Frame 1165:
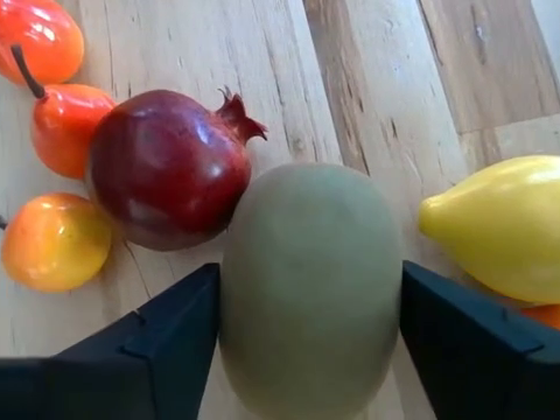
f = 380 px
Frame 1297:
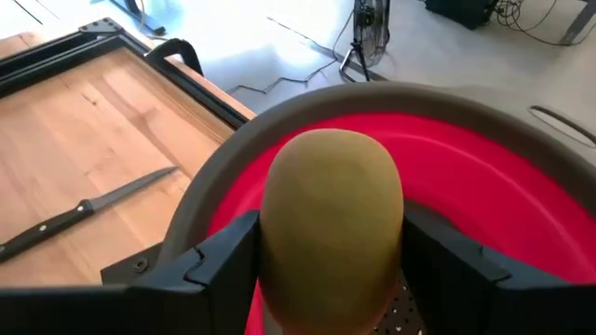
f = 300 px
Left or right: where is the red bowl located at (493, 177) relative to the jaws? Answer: right
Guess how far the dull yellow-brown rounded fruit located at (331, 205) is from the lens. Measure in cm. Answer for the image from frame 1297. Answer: 8.7 cm
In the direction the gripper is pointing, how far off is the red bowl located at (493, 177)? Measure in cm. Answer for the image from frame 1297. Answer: 6.2 cm
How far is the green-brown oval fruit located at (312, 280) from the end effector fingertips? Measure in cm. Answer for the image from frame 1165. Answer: 2.4 cm
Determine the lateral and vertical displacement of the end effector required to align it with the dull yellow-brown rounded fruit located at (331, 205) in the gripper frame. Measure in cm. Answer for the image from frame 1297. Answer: left by 0.2 cm, then up by 1.5 cm
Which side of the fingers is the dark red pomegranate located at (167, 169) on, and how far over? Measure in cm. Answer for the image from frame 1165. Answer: left by 4.0 cm
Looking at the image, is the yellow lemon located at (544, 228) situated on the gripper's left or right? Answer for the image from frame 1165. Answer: right
